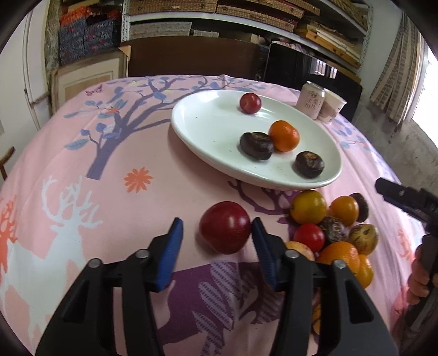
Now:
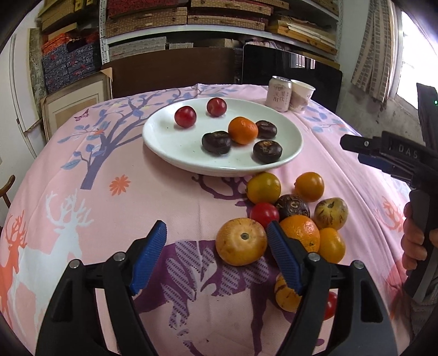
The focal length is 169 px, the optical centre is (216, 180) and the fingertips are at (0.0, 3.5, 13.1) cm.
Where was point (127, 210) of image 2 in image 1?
[148, 215]
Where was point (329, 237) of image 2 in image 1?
[362, 264]
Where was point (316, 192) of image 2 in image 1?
[352, 217]
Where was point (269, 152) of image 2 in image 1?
[313, 166]
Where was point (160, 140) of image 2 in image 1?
[191, 131]
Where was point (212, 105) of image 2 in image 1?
[246, 101]
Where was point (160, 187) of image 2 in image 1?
[190, 189]
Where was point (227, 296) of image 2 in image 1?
[265, 324]
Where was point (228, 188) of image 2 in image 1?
[270, 201]
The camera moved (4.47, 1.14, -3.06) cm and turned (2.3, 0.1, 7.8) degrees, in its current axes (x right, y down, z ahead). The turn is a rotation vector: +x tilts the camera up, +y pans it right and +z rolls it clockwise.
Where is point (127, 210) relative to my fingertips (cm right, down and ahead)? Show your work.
Same point in image 1: (148, 215)
Lens distortion: too large to triangulate
Estimated depth: about 17.2 cm
Right of the camera: about -10.3 cm
Down from the camera: about 3.4 cm
Offset = (right, down, depth) - fingertips = (-10.3, 3.4, 17.2) - (0.0, 3.5, 13.1) = (-10.3, -0.1, 4.1) cm
Between the fingers? no
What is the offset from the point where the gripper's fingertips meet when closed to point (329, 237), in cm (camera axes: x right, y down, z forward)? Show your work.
Same point in image 1: (362, 264)
Lens distortion: too large to triangulate
Estimated depth: about 12.7 cm
Right of the camera: about 10.7 cm
Down from the camera: about 5.4 cm
Offset = (right, down, depth) - fingertips = (10.7, 5.4, 12.7) - (0.0, 3.5, 13.1) = (10.7, 1.9, -0.4) cm
Between the fingers? no
